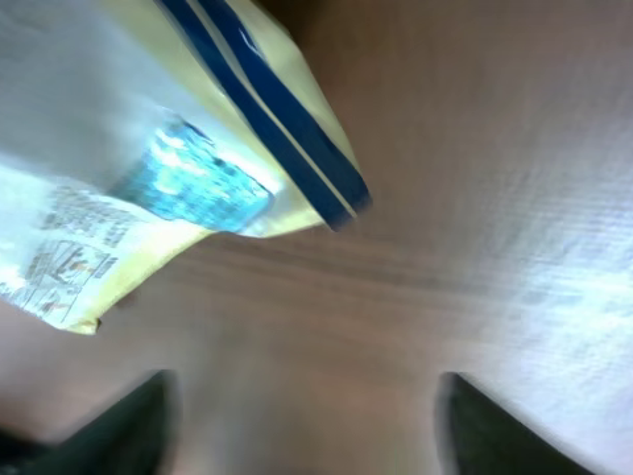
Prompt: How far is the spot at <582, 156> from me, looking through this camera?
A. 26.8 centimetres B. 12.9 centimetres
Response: B

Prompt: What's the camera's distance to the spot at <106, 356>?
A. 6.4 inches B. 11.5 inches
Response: B

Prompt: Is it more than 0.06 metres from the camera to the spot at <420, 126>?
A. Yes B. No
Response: A

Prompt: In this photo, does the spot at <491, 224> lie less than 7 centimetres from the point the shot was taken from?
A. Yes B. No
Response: B

